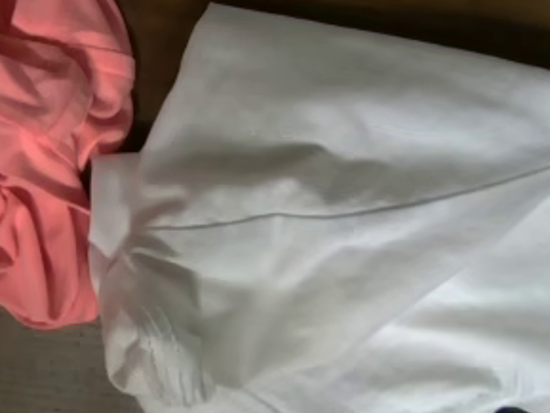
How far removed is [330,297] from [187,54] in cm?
10.4

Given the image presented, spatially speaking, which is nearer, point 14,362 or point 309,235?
point 309,235

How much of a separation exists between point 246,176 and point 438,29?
0.10 meters

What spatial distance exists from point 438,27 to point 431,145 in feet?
0.17

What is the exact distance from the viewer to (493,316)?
0.839ft

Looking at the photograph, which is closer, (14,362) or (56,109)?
(56,109)

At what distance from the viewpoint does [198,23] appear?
232 mm

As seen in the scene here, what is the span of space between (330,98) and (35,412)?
0.19 m

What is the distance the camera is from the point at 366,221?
230mm

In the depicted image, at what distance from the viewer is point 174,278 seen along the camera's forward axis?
8.66 inches

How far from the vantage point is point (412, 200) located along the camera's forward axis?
0.23 metres

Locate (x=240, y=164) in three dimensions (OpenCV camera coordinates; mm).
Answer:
(-13, -15, 225)

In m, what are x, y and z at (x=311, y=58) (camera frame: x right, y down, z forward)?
(0.012, -0.054, 0.232)

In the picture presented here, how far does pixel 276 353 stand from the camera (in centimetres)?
23.0

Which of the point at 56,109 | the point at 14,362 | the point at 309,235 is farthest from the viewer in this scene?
the point at 14,362

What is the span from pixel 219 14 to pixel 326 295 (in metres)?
0.11

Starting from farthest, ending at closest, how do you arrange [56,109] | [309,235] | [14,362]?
[14,362], [309,235], [56,109]

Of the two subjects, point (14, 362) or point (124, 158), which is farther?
point (14, 362)

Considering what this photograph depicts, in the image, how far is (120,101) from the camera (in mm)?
230

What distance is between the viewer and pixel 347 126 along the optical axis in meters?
0.23

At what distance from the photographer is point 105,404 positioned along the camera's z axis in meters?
0.27

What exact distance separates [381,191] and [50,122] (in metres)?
0.12

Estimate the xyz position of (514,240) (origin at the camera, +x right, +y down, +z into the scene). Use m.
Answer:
(0.090, 0.013, 0.253)
